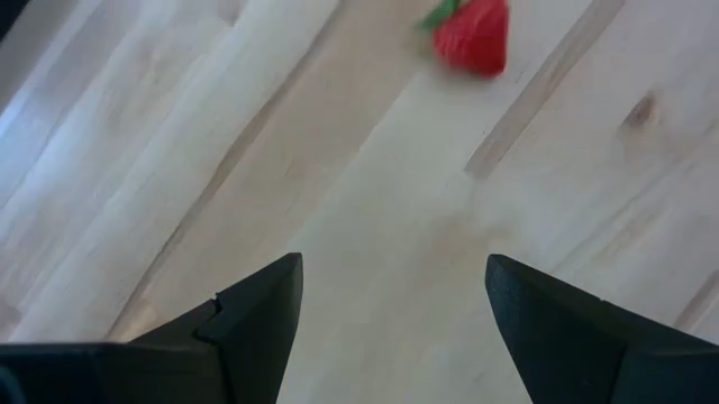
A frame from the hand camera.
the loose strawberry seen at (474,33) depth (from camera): 14 cm.
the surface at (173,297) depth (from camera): 18 cm.
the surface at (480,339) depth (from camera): 17 cm.
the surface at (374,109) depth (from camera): 17 cm.
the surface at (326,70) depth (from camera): 17 cm.
